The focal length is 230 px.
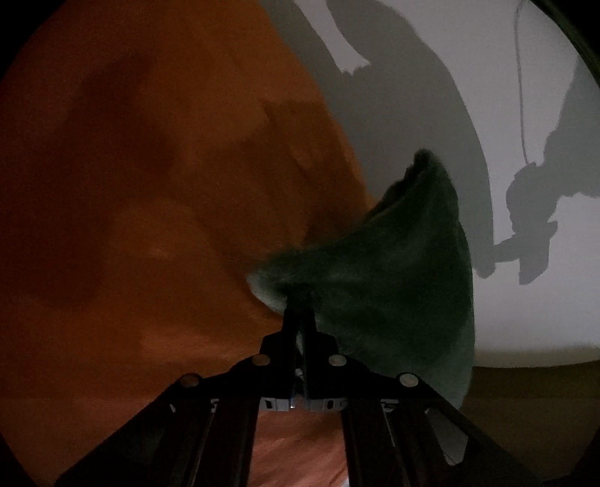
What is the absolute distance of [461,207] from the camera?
15.36 inches

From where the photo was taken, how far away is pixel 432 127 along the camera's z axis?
346 mm

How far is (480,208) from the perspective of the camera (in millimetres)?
359

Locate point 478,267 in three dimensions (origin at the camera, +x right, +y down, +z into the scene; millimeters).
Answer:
(418, 37, 414)

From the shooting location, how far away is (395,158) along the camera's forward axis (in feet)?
1.420

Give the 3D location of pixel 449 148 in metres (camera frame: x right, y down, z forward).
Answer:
(0.296, -0.201, 0.345)

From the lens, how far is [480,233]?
0.382 meters

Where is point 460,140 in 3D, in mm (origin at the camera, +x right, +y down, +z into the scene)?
(310, -213, 321)

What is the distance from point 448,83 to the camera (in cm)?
27.6

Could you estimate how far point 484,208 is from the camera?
0.352 m

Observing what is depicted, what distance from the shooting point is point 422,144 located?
0.379m

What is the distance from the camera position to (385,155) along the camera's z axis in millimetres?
444
